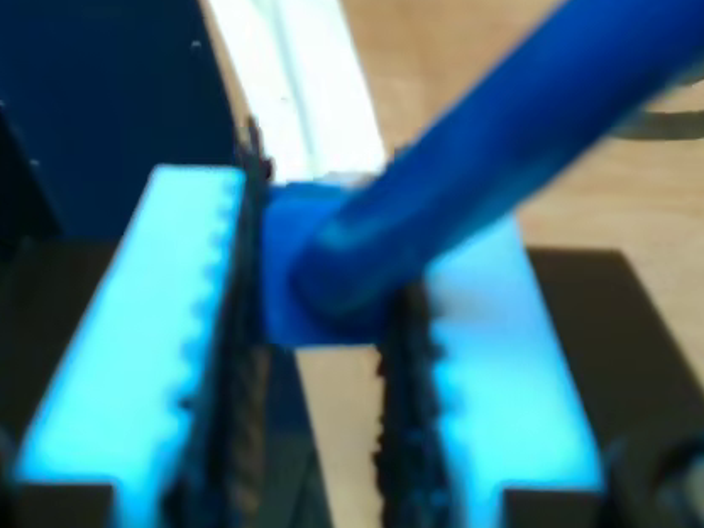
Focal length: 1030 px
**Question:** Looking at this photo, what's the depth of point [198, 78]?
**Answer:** 13.6 inches

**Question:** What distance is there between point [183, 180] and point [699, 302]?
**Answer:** 11.3 inches

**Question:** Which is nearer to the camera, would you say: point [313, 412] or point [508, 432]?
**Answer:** point [508, 432]

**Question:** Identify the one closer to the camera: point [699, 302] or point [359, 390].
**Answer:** point [699, 302]

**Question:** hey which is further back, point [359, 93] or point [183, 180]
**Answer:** point [359, 93]

